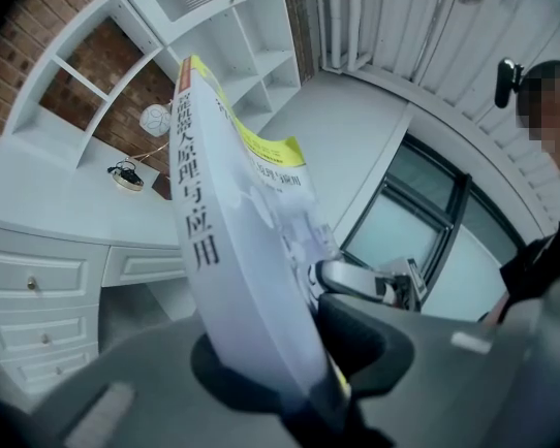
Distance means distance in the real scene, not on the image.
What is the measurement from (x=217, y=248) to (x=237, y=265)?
0.010 m

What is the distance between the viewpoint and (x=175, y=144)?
0.239ft

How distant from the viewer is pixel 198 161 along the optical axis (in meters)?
0.066

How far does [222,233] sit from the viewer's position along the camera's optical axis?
58 mm

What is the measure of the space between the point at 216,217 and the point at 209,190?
12mm

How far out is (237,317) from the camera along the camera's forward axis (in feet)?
0.170

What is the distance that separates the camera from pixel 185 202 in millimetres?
64

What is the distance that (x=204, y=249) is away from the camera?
58mm

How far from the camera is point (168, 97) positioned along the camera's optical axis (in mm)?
225

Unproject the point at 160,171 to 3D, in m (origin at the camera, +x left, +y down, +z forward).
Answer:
(0.287, -0.121, 0.318)

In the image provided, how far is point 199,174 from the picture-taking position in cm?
6.4

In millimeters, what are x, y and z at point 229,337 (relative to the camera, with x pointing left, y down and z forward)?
(19, 42, 51)

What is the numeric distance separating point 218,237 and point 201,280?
0.018 m

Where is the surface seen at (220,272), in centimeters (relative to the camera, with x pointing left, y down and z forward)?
(2.2, 1.8, 5.5)

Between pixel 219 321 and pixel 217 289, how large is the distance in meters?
0.013

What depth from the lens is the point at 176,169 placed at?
0.226 feet

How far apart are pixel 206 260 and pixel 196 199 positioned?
0.026 m
